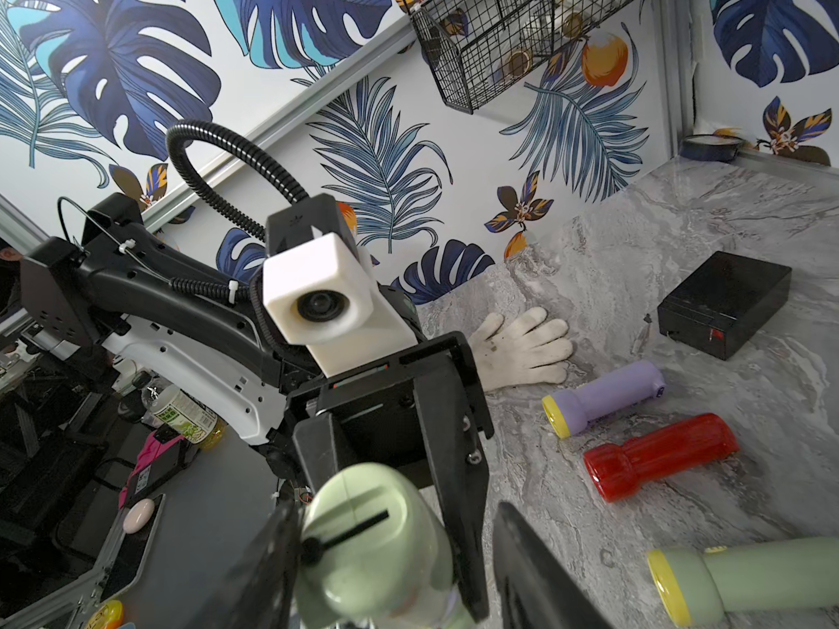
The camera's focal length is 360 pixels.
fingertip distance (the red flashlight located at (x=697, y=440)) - 35.9cm.
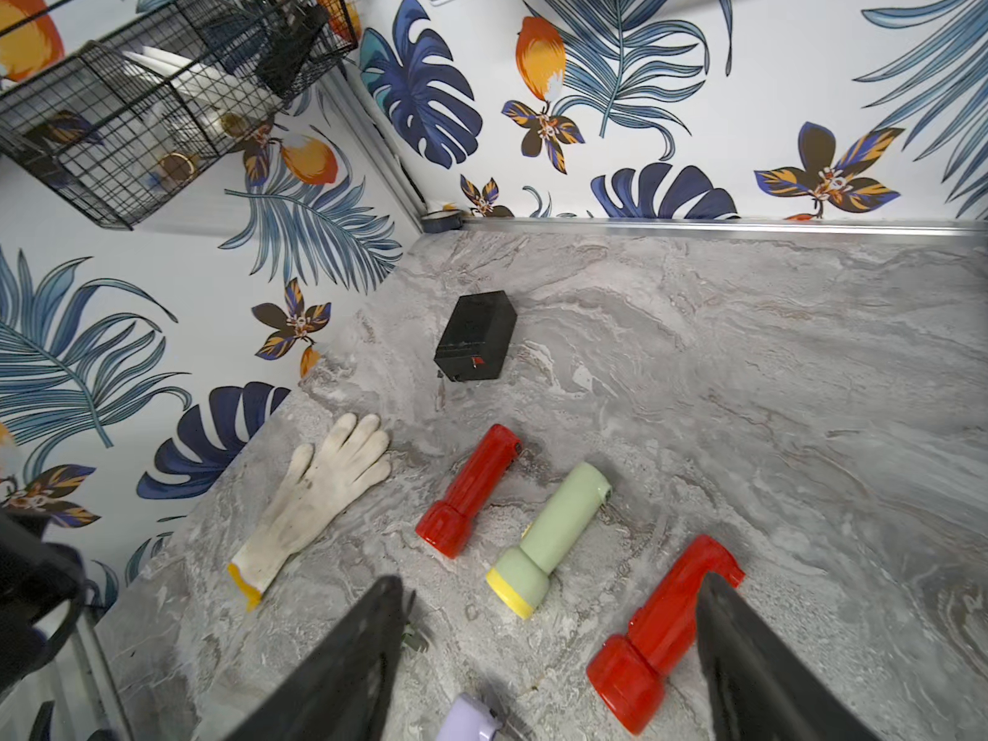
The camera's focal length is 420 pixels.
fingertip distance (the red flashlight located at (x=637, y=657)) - 21.8cm.
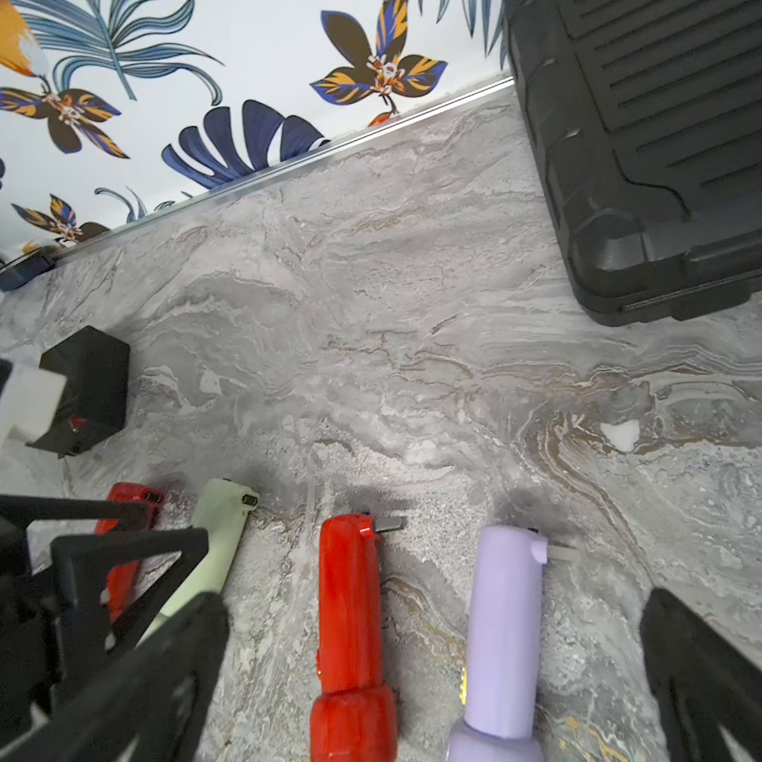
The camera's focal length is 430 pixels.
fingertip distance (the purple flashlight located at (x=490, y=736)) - 15.2cm.
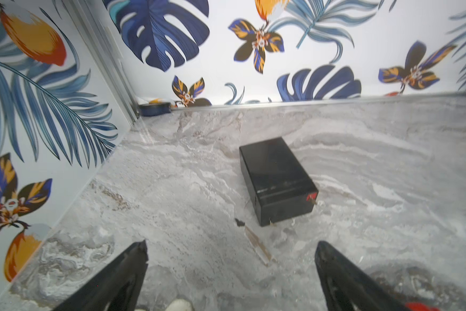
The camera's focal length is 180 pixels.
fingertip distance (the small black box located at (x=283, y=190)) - 12.7cm.
